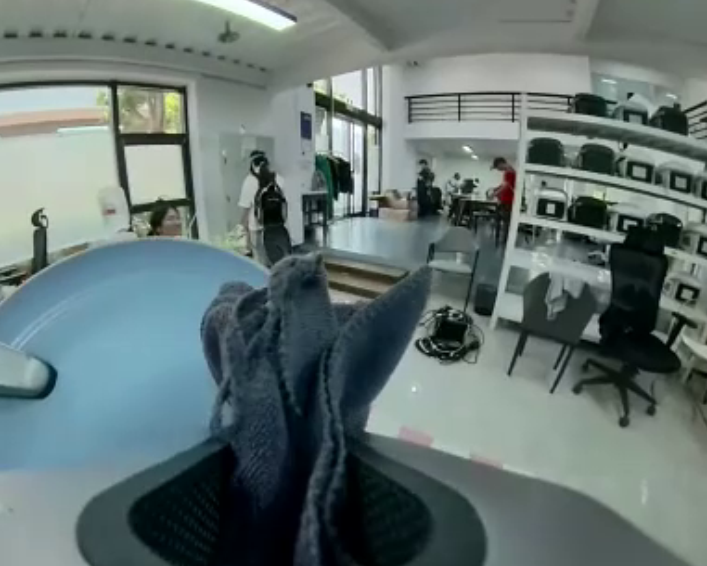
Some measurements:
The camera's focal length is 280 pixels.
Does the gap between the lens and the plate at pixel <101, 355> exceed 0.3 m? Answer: nope
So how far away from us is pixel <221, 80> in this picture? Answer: approx. 3.02 m
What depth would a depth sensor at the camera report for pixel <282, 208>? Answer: approx. 2.81 m
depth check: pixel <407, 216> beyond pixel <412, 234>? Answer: yep
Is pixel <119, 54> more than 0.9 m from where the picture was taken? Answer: yep
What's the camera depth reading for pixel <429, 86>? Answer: approx. 6.73 m
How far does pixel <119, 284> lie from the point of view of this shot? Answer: approx. 0.14 m
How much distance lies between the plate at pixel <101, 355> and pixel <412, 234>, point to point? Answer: approx. 5.58 m
